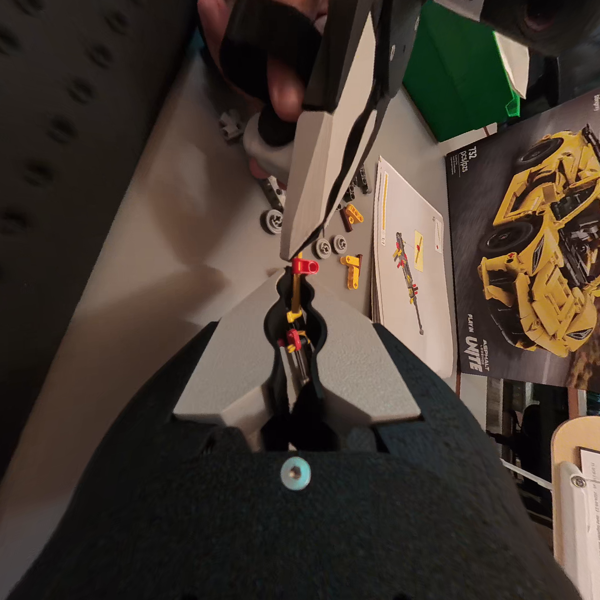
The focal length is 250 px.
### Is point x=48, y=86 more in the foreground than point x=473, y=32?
yes

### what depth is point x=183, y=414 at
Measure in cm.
6.4 cm

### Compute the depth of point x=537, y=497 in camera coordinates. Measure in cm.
139.1 cm

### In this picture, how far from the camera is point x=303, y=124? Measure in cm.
10.6 cm

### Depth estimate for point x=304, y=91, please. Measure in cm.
11.1 cm

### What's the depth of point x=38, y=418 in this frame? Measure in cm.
11.0 cm

